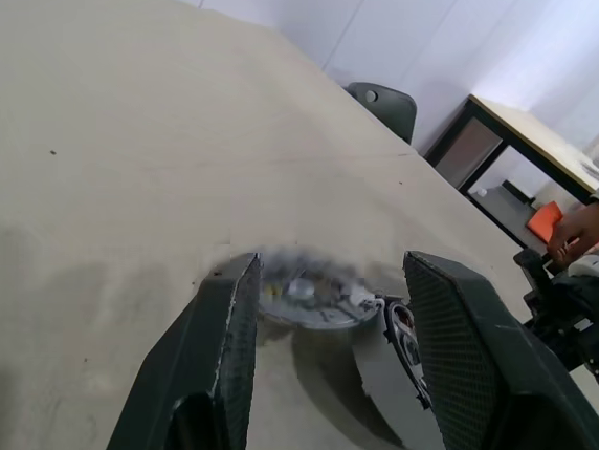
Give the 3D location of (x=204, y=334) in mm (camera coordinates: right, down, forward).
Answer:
(-16, 18, 69)

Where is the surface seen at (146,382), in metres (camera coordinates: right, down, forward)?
(-0.024, 0.025, 0.064)

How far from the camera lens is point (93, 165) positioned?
0.26m

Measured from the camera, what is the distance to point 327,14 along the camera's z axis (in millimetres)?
839

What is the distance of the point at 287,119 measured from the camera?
48.4 centimetres

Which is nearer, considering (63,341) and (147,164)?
(63,341)

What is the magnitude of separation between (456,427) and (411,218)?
389 mm

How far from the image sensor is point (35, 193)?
215mm

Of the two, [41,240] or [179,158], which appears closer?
[41,240]

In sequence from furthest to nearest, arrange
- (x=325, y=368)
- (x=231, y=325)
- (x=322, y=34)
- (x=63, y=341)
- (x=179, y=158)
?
1. (x=322, y=34)
2. (x=179, y=158)
3. (x=325, y=368)
4. (x=63, y=341)
5. (x=231, y=325)

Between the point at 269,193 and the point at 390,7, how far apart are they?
0.75m

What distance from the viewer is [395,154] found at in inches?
23.58

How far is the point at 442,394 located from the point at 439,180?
0.57 m

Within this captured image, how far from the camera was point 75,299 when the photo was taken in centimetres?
18.4

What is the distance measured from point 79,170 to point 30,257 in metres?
0.07

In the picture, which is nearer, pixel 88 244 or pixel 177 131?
pixel 88 244

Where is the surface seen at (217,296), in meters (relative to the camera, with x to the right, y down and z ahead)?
(-0.015, 0.013, 0.077)

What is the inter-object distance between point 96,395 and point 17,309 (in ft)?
0.16

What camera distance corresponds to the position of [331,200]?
1.267 ft

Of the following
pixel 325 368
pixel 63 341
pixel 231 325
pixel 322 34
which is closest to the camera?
pixel 231 325

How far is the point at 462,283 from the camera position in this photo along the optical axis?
80mm

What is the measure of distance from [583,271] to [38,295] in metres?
0.30

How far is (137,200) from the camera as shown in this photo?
25.1cm
